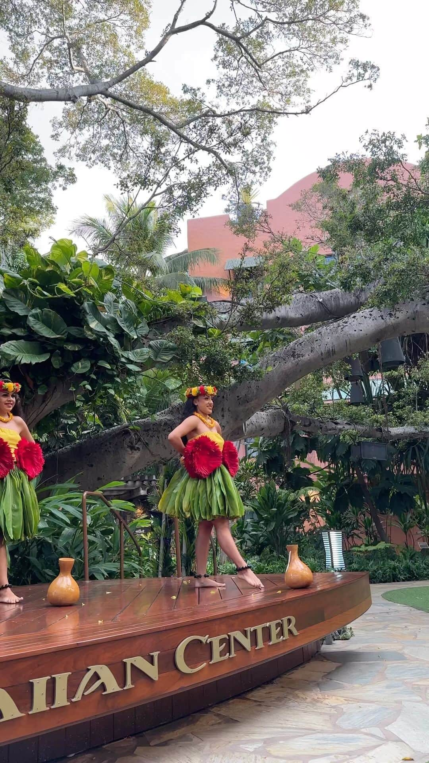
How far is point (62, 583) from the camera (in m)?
3.141
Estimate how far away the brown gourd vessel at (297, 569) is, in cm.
366.0
